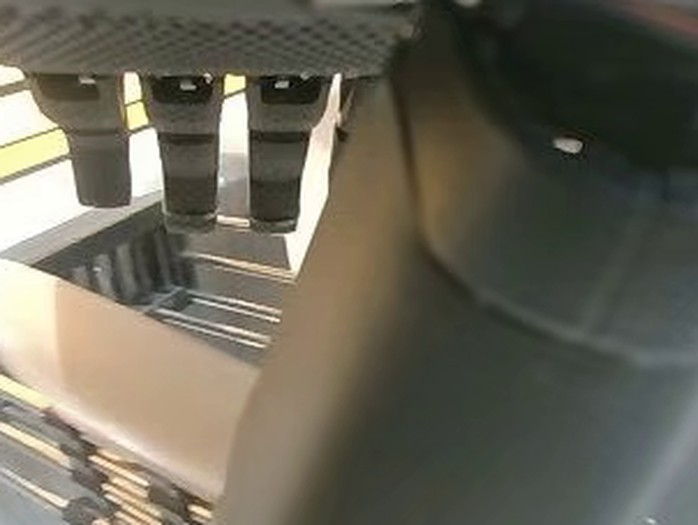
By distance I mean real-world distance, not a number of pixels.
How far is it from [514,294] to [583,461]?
0.017m

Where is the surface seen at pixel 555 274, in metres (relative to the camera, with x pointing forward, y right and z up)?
(0.054, 0.015, -0.001)

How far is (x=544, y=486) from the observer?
0.206 feet

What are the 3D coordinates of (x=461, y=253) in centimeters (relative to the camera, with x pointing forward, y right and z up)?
(5.6, 0.8, 0.1)

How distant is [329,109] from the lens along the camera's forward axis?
144mm

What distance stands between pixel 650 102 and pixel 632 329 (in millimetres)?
17

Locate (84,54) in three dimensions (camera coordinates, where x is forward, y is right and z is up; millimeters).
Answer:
(76, -29, 23)

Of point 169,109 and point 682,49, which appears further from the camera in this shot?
point 169,109

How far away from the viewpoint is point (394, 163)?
0.058m

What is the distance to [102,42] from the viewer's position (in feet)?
0.236

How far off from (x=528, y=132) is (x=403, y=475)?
31 mm

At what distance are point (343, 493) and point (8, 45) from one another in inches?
2.28

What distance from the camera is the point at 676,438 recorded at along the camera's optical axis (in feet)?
0.211

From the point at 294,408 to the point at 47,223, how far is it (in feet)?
1.373

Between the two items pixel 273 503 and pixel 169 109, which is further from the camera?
pixel 169 109

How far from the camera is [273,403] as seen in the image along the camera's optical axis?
0.070 meters

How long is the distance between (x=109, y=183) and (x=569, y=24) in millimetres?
120

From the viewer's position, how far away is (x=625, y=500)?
65 mm

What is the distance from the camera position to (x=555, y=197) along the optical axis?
53mm

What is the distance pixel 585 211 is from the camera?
53 millimetres
